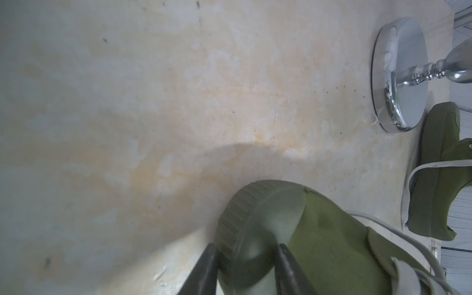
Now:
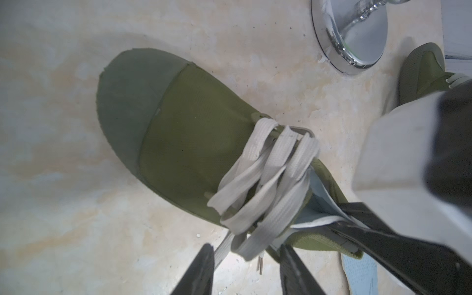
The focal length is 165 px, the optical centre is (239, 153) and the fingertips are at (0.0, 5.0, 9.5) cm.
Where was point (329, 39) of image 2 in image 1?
[385, 103]
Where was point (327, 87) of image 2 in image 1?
[375, 148]
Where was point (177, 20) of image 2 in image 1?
[264, 90]
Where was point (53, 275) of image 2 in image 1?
out of view
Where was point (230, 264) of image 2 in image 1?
out of view
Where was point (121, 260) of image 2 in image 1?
out of view
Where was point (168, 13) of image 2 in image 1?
[257, 83]
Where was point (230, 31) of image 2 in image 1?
[308, 98]
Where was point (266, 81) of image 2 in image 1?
[332, 149]
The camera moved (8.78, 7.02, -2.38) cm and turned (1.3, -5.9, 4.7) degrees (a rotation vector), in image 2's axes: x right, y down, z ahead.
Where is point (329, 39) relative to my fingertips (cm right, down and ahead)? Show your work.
In image 1: (385, 103)
Lens distortion: small
Without the rotation = (385, 103) rotated by (-1.3, 5.9, -4.7) degrees = (412, 88)
Disparity in x = 412 - 329 = 83 px
Pixels from centre = 412 - 239 = 173 px
Depth = (focal length * move right - pixels from centre * move ahead) / disparity = (165 * 8.78 - 173 * (-2.38)) / 83 = (1448.7 - (-411.74)) / 83 = 1860.44 / 83 = 22.4 cm
Right of the camera ~ 12.1 cm
Down from the camera ~ -14.5 cm
Offset = (right, down, depth) - fingertips = (12.1, -14.5, 22.4) - (0.0, 5.0, 9.5) = (12.1, -19.5, 12.9) cm
Between the fingers? no
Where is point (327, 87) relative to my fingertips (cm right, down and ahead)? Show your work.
In image 1: (375, 148)
Lens distortion: small
Without the rotation = (375, 148) rotated by (-1.3, 5.9, -4.7) degrees = (405, 138)
Disparity in x = 405 - 327 = 78 px
Pixels from centre = 405 - 239 = 166 px
Depth = (focal length * move right - pixels from centre * move ahead) / disparity = (165 * 8.78 - 166 * (-2.38)) / 78 = (1448.7 - (-395.08)) / 78 = 1843.78 / 78 = 23.6 cm
Right of the camera ~ 12.5 cm
Down from the camera ~ -8.9 cm
Offset = (right, down, depth) - fingertips = (12.5, -8.9, 23.6) - (0.0, 5.0, 9.5) = (12.5, -13.9, 14.1) cm
Between the fingers? no
